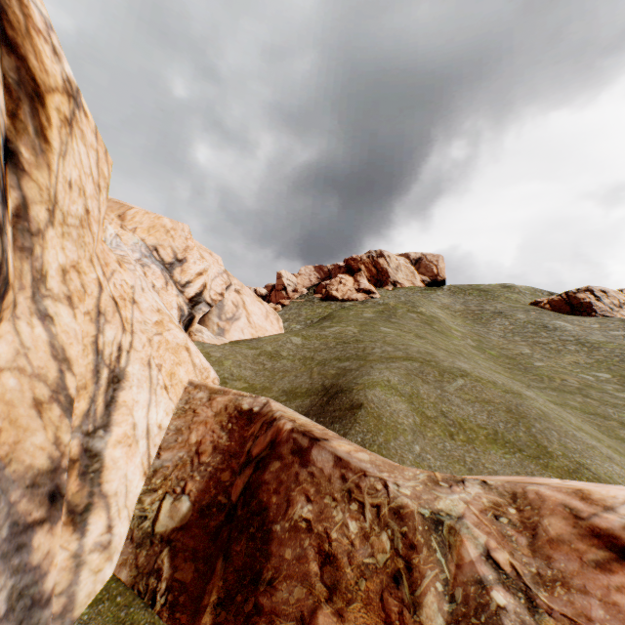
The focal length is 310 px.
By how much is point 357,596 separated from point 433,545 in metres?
1.18

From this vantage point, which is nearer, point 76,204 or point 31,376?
point 31,376

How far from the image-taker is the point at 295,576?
4.26 metres

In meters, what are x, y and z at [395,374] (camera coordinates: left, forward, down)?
(-2.93, 11.10, 2.20)

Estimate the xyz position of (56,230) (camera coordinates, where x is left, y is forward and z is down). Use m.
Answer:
(4.18, 5.09, -1.33)

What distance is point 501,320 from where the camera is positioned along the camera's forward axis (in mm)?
39812

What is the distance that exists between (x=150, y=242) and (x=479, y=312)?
149ft

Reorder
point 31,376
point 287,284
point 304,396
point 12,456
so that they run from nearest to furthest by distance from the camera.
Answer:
point 12,456 < point 31,376 < point 304,396 < point 287,284

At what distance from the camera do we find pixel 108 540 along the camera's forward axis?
5820 mm

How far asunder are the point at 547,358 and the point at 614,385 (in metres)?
5.56

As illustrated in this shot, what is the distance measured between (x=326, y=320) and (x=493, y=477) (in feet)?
71.5

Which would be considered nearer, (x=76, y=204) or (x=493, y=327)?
(x=76, y=204)

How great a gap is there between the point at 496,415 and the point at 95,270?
1119 centimetres

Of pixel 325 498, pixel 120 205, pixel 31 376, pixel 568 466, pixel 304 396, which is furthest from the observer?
pixel 120 205

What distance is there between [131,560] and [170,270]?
13366 mm

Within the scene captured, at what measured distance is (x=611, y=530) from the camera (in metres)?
3.94

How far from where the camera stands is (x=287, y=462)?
562cm

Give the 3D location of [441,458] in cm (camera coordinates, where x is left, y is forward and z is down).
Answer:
(-309, 747, 349)

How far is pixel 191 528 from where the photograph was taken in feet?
19.6

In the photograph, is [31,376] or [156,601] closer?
[31,376]

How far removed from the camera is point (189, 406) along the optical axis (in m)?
9.58

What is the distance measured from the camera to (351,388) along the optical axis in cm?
1054

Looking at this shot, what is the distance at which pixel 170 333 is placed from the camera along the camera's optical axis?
10445mm
